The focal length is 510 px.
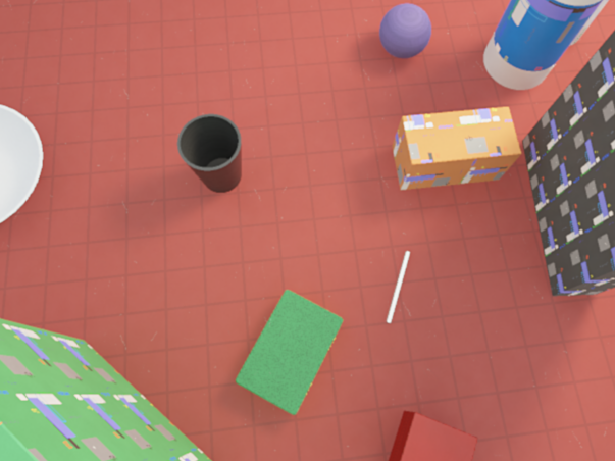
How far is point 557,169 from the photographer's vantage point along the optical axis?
0.549 meters

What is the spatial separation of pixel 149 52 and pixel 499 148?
1.506 feet

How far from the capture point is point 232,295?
1.895ft

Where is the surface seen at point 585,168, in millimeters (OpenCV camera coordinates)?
(276, -61, 493)

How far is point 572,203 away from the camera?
52.1 cm

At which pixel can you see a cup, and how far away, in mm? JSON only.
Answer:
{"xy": [212, 150], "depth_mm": 606}

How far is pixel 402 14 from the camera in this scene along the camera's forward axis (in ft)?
2.022

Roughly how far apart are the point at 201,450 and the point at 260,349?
4.51 inches

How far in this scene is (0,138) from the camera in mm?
627

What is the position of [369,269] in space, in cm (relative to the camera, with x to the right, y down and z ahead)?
(7.2, 4.5, 58.6)

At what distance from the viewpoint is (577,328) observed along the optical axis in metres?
0.565

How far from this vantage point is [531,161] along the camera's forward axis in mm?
610

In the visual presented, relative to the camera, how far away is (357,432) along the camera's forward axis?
1.751 ft

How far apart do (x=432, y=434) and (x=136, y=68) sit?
0.556m

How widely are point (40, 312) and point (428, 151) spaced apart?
0.456 m

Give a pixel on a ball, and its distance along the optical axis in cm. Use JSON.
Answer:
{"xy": [405, 31], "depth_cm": 61.7}
